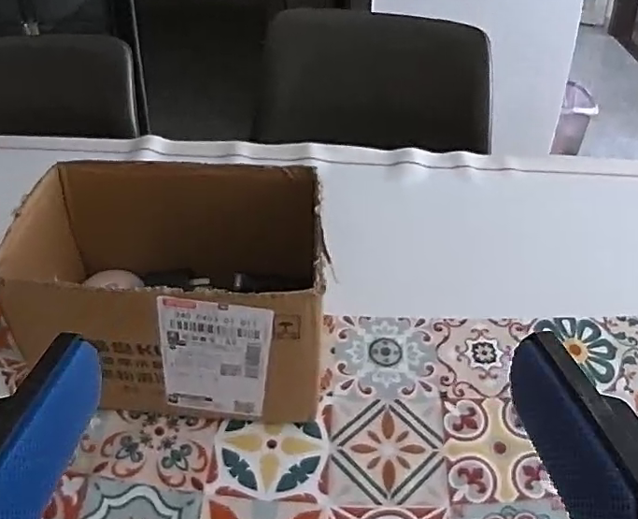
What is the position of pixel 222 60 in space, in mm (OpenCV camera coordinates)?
(-463, -948, 2620)

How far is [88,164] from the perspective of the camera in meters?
0.461

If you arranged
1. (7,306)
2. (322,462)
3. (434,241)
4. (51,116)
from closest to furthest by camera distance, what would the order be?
(7,306) → (322,462) → (434,241) → (51,116)

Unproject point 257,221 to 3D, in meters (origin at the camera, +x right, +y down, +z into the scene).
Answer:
(-0.053, -0.033, 0.493)

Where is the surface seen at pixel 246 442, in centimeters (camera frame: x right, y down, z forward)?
(-5.7, 14.8, 44.4)

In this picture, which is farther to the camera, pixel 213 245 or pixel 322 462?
pixel 213 245

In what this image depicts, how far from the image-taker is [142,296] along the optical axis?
13.94 inches

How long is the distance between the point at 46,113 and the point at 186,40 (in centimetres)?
221.5

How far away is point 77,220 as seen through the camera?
49.7 centimetres

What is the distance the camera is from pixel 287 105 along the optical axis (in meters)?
0.905

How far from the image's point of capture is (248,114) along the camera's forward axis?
2.234 metres

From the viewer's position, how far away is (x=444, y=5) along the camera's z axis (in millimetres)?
1409

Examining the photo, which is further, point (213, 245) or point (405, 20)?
point (405, 20)

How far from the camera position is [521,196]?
2.254 feet

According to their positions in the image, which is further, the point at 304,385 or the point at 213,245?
the point at 213,245

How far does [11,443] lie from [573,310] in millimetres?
560

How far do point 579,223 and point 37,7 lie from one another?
169.9cm

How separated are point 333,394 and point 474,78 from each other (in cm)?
59.4

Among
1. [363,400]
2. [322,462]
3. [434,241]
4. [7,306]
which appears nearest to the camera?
[7,306]

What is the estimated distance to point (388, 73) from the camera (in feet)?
2.860

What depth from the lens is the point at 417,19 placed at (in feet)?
2.840

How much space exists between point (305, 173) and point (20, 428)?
0.391m

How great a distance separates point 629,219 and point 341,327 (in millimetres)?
406
